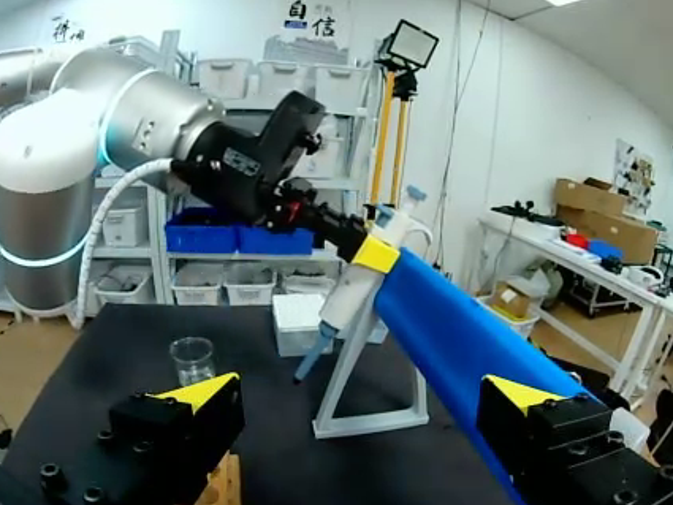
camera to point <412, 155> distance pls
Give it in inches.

approx. 94.8 in

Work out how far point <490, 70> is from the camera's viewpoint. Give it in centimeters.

approx. 231.9 cm

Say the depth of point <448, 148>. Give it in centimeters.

approx. 245.4 cm

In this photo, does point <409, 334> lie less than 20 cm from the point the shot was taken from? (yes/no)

no

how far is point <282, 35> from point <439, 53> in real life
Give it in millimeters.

approx. 1204 mm

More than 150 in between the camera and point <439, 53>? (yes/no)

no

